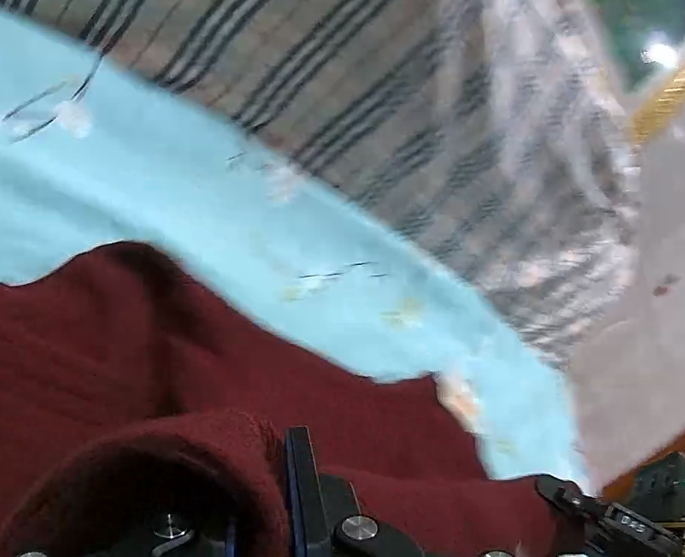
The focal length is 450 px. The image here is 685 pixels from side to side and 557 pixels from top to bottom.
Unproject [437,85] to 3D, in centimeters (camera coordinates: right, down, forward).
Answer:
(10.5, -20.2, 44.2)

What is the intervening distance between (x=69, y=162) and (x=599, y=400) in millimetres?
1970

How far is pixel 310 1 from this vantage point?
1.088ft

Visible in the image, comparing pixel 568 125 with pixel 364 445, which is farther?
pixel 568 125

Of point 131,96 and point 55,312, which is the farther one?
point 131,96

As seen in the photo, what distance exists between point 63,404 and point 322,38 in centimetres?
34.5

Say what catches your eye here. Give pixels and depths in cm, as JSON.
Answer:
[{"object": "dark red knitted garment", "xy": [141, 370], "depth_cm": 20.3}]

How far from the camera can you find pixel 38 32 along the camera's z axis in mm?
237

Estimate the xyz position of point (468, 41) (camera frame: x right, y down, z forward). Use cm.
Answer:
(13.8, -24.4, 41.6)

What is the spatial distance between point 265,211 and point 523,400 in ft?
1.606

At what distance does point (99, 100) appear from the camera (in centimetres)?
26.8

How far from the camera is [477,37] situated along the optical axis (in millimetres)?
413

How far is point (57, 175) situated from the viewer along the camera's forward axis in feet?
0.729

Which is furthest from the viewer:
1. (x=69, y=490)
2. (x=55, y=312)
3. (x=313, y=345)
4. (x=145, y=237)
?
(x=313, y=345)

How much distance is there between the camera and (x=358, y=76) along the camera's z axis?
1.315 feet

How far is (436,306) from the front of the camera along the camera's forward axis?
1.738ft

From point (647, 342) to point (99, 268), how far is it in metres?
1.888

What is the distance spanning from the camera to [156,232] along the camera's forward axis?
0.267 m
